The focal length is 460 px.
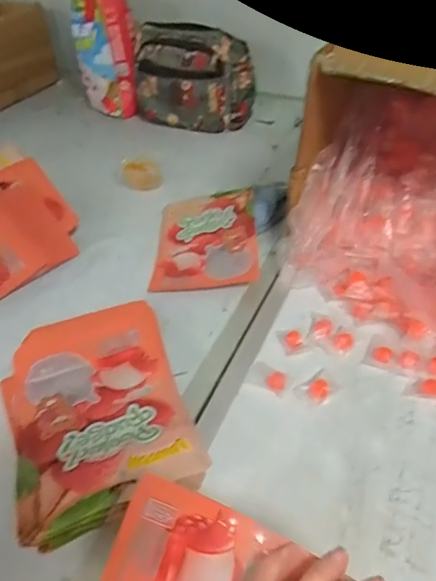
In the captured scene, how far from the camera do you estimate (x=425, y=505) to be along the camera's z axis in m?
0.426

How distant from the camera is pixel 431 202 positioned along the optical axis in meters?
0.556

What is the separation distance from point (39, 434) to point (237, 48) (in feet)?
2.709

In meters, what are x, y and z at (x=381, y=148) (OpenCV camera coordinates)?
(0.218, -0.189, 0.608)

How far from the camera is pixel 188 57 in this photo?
0.966 m

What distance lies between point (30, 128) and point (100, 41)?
1.052ft

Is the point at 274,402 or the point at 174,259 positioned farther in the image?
the point at 174,259

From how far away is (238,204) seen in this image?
2.429 feet

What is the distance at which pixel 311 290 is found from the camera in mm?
627

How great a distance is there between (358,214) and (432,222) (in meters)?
0.089

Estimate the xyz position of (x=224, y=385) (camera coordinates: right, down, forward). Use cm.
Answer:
(0.8, 11.0, 53.3)

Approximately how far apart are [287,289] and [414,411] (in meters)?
0.226

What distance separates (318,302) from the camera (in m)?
0.612

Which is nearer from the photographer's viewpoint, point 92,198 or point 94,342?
point 94,342

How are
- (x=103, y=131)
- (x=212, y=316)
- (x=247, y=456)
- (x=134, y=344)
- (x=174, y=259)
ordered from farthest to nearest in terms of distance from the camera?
(x=103, y=131) > (x=174, y=259) > (x=212, y=316) > (x=134, y=344) > (x=247, y=456)

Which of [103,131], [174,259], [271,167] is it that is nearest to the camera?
[174,259]

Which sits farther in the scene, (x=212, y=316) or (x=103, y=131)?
(x=103, y=131)

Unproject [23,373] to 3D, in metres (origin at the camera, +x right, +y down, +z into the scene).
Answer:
(-0.223, 0.096, 0.524)

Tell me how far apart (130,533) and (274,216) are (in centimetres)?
53.1

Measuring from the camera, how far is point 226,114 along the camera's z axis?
0.988m

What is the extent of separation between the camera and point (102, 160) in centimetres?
134.1

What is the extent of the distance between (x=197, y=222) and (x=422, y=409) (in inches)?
16.87

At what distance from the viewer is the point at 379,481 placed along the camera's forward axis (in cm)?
44.4
